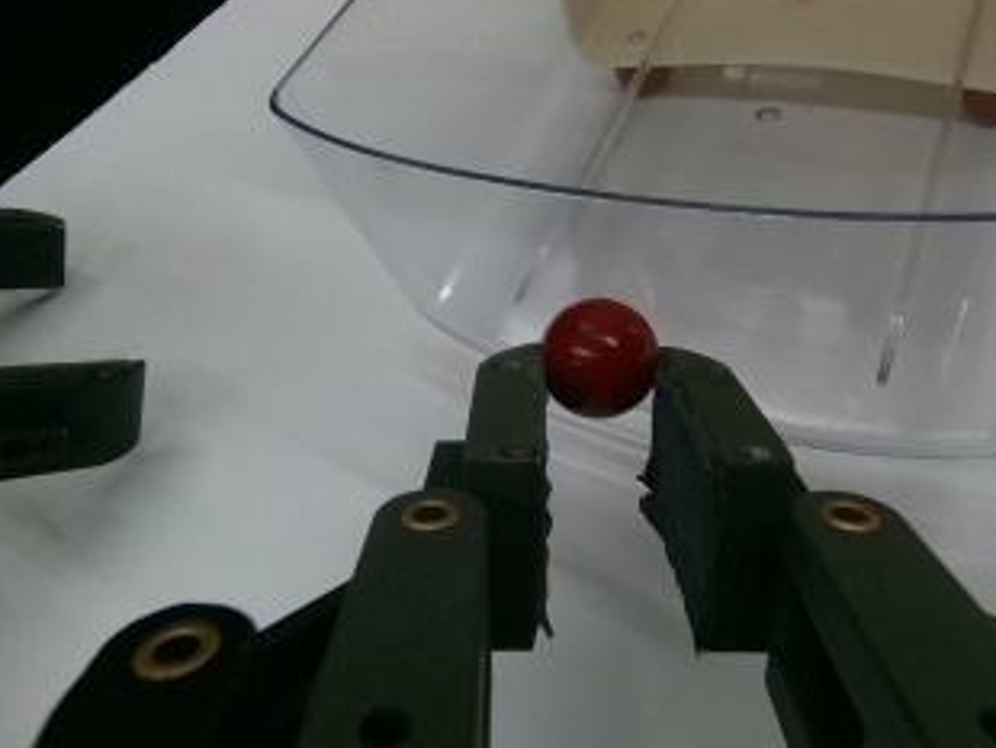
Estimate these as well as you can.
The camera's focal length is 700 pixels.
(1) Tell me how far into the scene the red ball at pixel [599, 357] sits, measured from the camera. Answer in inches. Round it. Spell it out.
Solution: four inches
